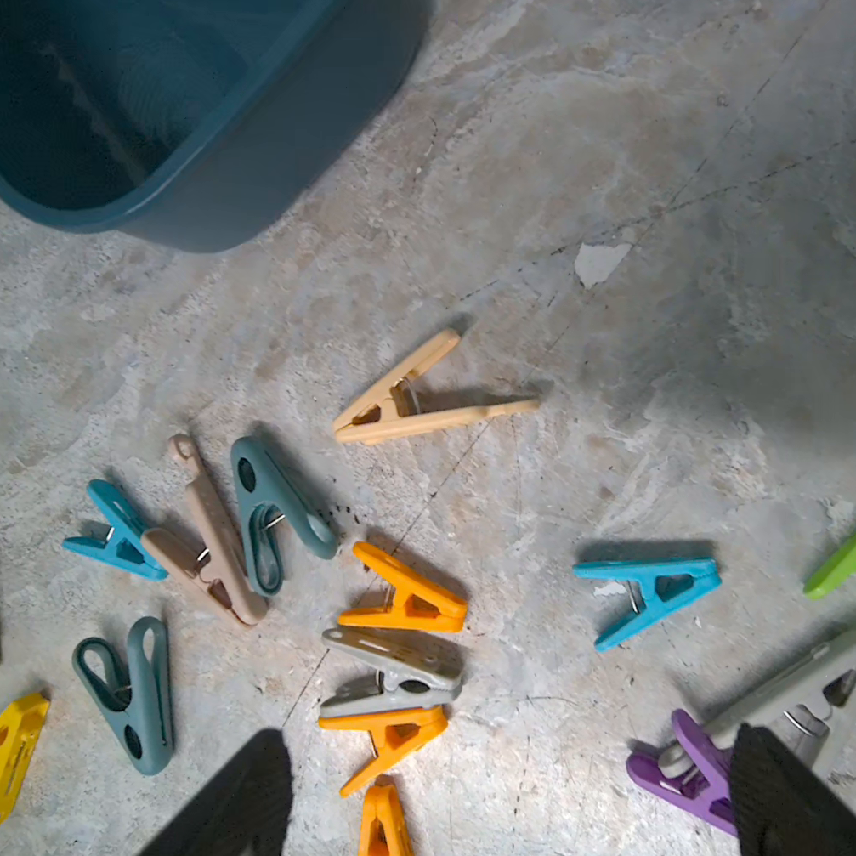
Going straight to the orange pin at pixel <426, 605> from the purple clothespin at pixel <698, 793>, does the wrist move toward the image's right or left side? -> Left.
A vertical line starts at the photo's centre and slides sideways. To cross the purple clothespin at pixel <698, 793> before reaching a side edge, which way should it slide, left or right? -> Right.
